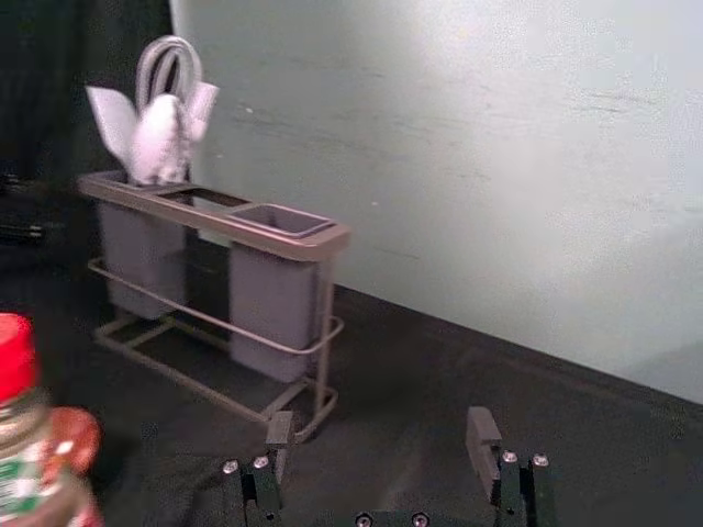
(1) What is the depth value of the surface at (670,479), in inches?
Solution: Depth: 13.8 inches.
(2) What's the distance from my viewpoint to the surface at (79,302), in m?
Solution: 0.476 meters from the camera.
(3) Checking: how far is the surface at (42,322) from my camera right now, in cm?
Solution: The camera is 43.7 centimeters from the surface at (42,322).
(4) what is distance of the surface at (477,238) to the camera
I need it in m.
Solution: 0.792 meters, roughly.
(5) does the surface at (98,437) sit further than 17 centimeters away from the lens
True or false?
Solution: true
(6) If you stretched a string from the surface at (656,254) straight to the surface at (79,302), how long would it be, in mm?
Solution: I get 802 millimeters.
